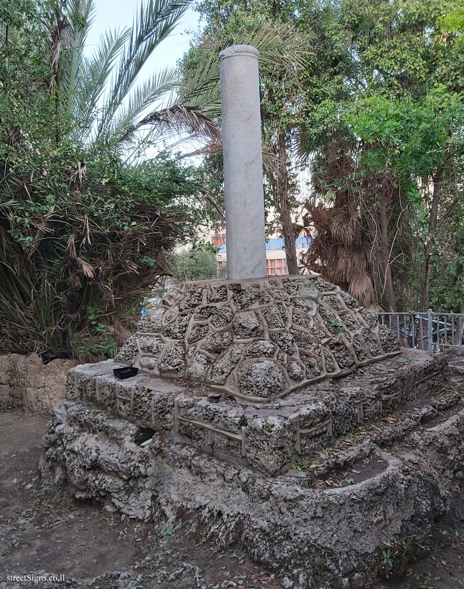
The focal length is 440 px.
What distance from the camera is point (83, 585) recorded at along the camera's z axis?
2.46 metres

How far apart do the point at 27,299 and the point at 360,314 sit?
4.75 m

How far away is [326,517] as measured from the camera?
248 centimetres

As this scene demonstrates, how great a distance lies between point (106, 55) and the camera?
6.53 metres

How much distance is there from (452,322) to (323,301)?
2.66m

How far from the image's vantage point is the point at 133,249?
257 inches

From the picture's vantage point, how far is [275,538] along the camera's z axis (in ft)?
8.14

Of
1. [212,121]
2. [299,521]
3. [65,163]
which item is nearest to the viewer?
[299,521]

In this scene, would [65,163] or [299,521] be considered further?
[65,163]

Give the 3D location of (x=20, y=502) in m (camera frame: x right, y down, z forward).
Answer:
(-1.88, 1.85, 3.94)

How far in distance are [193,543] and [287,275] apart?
240 cm

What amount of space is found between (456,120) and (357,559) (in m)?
5.74

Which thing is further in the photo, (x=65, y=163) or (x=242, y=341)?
(x=65, y=163)

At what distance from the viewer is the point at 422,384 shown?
393 centimetres

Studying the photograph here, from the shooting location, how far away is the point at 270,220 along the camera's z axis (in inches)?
408

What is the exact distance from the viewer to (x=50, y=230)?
18.5 feet

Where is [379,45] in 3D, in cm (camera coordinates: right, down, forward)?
(264, -447, 794)

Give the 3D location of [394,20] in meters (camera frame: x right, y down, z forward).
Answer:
(2.86, -4.84, 7.81)

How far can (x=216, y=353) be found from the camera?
358 cm

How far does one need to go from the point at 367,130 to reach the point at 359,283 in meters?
3.19

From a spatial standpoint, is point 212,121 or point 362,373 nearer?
point 362,373

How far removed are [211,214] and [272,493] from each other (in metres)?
5.26

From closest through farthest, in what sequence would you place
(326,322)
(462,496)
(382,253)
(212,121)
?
1. (462,496)
2. (326,322)
3. (212,121)
4. (382,253)
